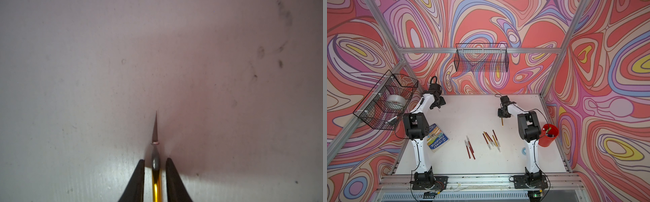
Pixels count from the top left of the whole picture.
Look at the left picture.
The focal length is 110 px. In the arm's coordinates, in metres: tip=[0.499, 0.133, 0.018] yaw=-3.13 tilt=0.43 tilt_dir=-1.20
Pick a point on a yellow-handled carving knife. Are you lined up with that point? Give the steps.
Yellow-handled carving knife: at (156, 178)
Going straight down, the gripper lands at: (156, 165)
Offset right in the image ≈ 0.000 m
Offset up in the image ≈ -0.009 m
Image right, in the arm's axes = (cos(yaw), sin(yaw)) = (cos(-3.13), sin(-3.13)) = (-1.000, -0.012)
Image up, in the arm's axes = (-sin(yaw), cos(yaw)) = (0.012, -1.000)
Move = offset right * image right + offset up * image up = 0.000 * (-1.000, -0.012) + (-0.009) * (0.012, -1.000) = (0.000, 0.009) m
Target = tip + move = (0.499, 0.133) + (0.000, 0.009) = (0.499, 0.142) m
Length of the move = sqrt(0.000^2 + 0.009^2) = 0.009 m
Lined up (within 0.02 m)? 0.009 < 0.02, so yes
